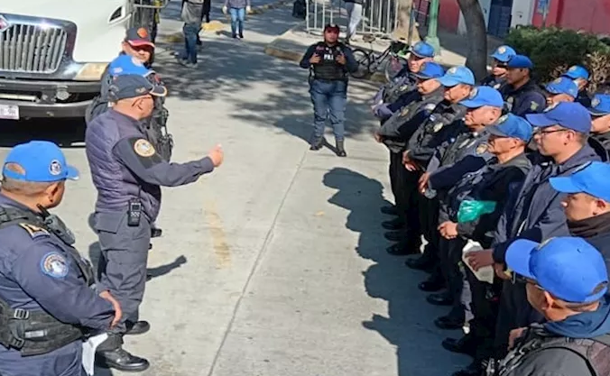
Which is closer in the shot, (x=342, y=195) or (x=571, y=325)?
(x=571, y=325)

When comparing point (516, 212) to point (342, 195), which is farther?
point (342, 195)

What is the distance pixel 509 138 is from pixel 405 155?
6.27ft

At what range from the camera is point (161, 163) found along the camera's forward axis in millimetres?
4713

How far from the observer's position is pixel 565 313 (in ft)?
7.64

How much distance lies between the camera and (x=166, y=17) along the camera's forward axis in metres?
25.5

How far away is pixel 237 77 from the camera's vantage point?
598 inches

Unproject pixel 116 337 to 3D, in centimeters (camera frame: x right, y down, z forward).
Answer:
(-110, 89, 482)

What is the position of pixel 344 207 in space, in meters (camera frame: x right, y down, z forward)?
(0.41, 0.21, 8.16)

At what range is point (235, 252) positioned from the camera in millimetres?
6725

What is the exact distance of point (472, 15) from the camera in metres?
13.8

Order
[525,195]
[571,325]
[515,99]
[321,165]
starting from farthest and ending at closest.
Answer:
[321,165], [515,99], [525,195], [571,325]

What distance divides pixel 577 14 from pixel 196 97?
1045cm

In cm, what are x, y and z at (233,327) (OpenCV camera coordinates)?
(-47, 94, 536)

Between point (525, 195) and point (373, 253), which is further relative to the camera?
point (373, 253)

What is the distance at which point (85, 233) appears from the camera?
22.7ft

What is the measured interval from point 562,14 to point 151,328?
17.0 meters

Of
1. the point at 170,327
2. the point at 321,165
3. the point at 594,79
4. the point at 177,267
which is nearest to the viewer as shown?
the point at 170,327

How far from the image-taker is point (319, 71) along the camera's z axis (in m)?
9.64

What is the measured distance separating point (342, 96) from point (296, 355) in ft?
17.7

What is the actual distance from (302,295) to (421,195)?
1401 millimetres

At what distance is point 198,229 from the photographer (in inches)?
284

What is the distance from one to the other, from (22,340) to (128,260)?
179 cm
